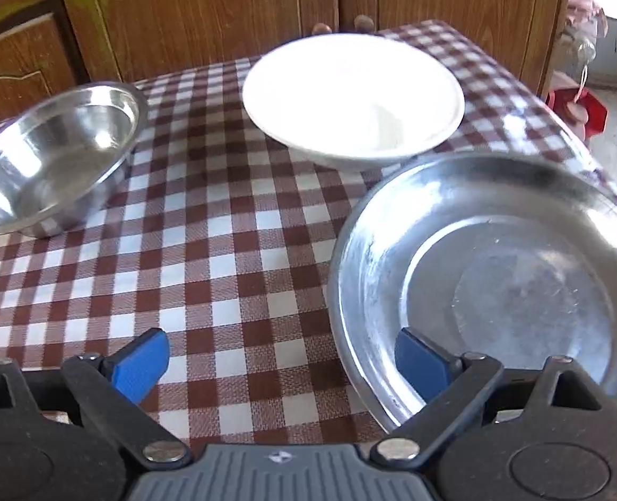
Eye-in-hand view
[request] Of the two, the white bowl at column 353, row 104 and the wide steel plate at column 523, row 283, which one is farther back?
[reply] The white bowl
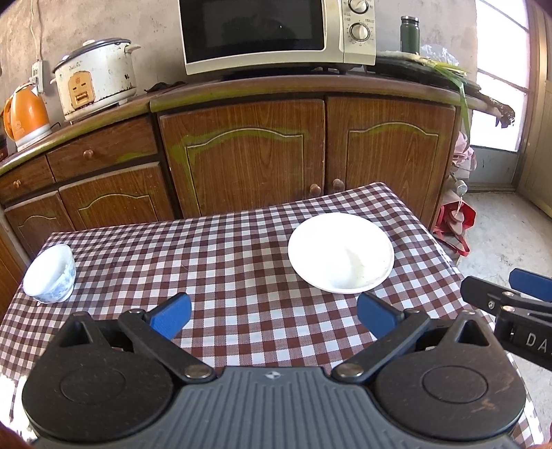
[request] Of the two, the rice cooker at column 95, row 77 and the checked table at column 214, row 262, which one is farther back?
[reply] The rice cooker
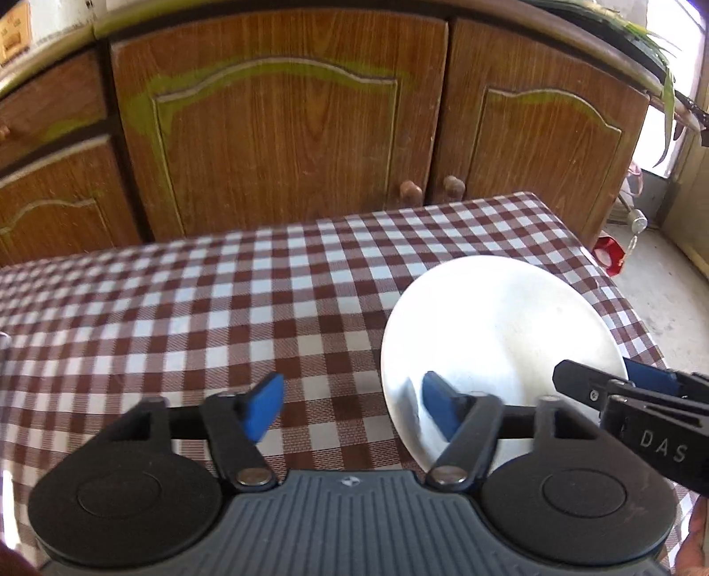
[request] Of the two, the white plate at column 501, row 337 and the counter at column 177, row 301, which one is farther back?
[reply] The counter
